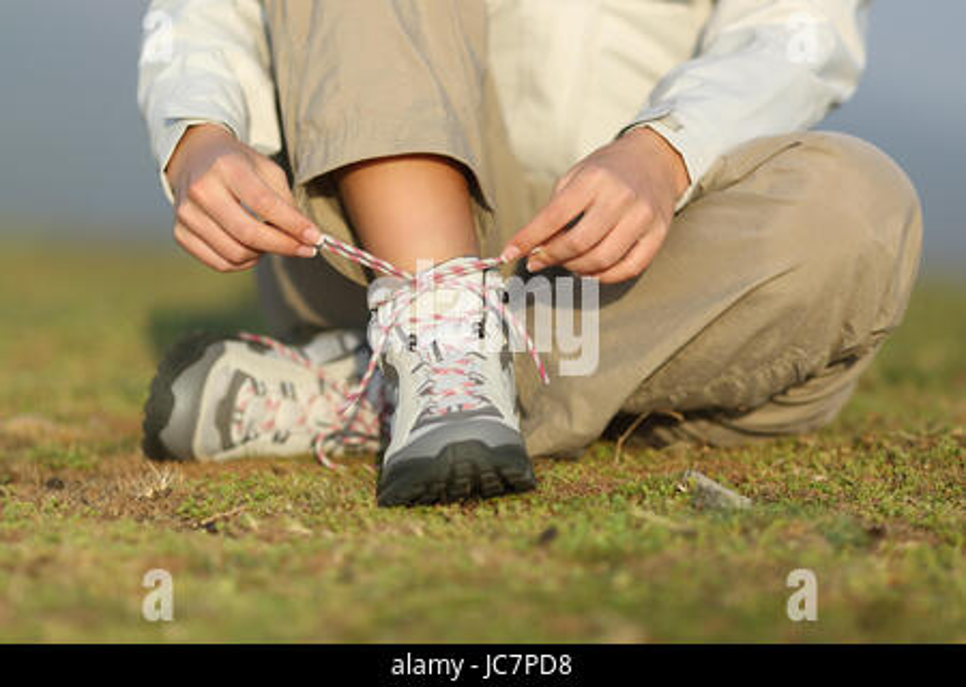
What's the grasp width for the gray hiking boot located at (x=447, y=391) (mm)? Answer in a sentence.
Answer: The breadth of the gray hiking boot located at (x=447, y=391) is about 88 millimeters.
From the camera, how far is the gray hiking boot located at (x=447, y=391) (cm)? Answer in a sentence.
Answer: Looking through the camera, the gray hiking boot located at (x=447, y=391) is about 106.7 centimeters away.
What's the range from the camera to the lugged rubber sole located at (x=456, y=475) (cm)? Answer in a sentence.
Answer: The lugged rubber sole located at (x=456, y=475) lies at roughly 101.5 centimeters from the camera.
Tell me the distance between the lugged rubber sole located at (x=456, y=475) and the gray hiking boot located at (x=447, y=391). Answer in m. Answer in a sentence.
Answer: Between the lugged rubber sole located at (x=456, y=475) and the gray hiking boot located at (x=447, y=391), the distance is 0.075 meters.
